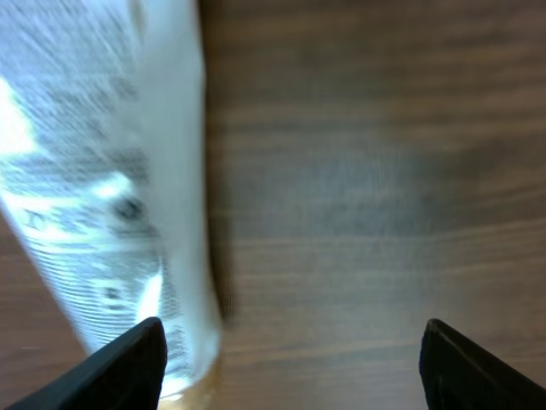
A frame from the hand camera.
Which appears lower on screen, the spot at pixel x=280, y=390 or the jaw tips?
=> The spot at pixel x=280, y=390.
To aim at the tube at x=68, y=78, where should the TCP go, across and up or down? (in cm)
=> 5.2 cm left, 6.2 cm up.
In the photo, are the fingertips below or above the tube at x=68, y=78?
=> Below.
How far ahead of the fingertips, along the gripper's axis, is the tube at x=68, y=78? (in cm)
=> 1.7 cm.
